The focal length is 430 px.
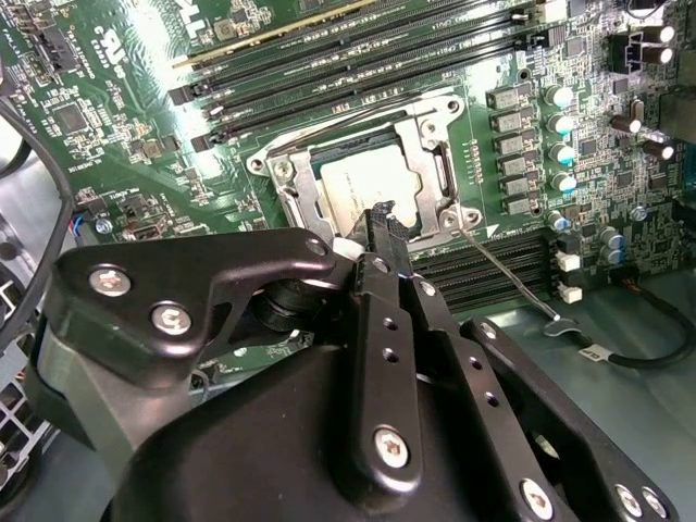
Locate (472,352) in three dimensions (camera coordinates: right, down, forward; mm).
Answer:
(30, 23, 103)

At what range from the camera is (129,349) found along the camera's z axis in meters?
0.067

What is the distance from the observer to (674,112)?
0.607 ft

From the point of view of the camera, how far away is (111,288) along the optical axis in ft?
0.238

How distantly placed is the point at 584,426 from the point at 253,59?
0.174m

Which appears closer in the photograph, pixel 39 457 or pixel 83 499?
pixel 83 499

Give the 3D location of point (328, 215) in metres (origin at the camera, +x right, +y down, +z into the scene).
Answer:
(-0.008, -0.020, 0.210)

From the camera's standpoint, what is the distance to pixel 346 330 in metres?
0.100

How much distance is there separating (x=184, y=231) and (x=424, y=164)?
12.5 centimetres

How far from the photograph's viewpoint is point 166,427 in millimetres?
62

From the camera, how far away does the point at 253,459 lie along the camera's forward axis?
61 mm

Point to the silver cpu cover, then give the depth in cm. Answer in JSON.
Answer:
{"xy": [436, 164], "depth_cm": 19.8}

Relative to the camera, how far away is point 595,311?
0.226 m

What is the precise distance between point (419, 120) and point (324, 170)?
4.8 centimetres

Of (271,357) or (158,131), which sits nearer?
(158,131)

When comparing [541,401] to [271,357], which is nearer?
[541,401]

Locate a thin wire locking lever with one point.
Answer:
[506,271]

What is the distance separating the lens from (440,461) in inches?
2.97

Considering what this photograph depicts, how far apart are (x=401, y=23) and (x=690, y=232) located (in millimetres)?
178
